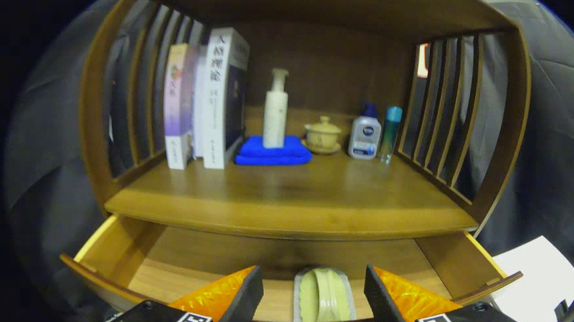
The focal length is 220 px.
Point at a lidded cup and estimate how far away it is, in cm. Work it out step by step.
Location: (322, 135)
Edge pixels: (304, 133), (341, 136)
Span in the image = √((341 − 304)² + (136 − 133)²) = 37 px
Real span ≈ 7.6 cm
Distance = focal length × real span / span in the image = 220 × 7.6 / 37 = 45.2 cm
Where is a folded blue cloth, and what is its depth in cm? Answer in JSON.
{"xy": [274, 152], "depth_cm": 36.5}
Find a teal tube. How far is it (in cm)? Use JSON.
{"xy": [390, 131], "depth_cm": 43.8}
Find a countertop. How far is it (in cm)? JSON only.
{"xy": [301, 199], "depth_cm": 27.0}
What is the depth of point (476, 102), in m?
0.253
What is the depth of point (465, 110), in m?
0.290
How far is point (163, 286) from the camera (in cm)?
21.0
